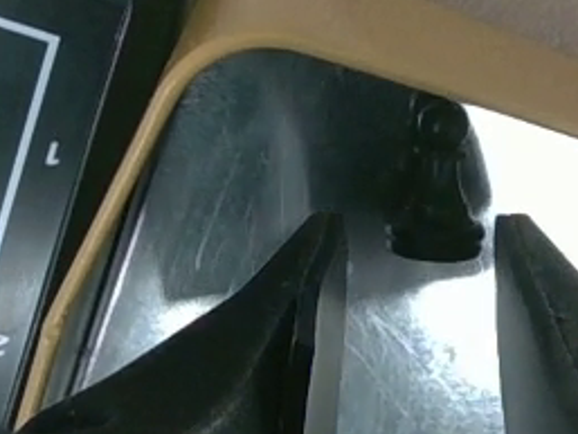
Prompt: Where along the depth axis is the spot at (293, 331), counting from the camera, in meters?
Response: 0.103

Prompt: Where along the depth axis is the spot at (7, 140), counting from the camera, in meters?
Response: 0.141

Prompt: Where along the depth axis is the spot at (525, 347), counting from the camera, in meters?
Response: 0.104

Prompt: Where along the depth axis is the spot at (401, 57), counting from the camera, in meters?
Response: 0.120

Prompt: Where along the depth axis is the spot at (383, 311), counting from the camera, in meters?
Response: 0.164

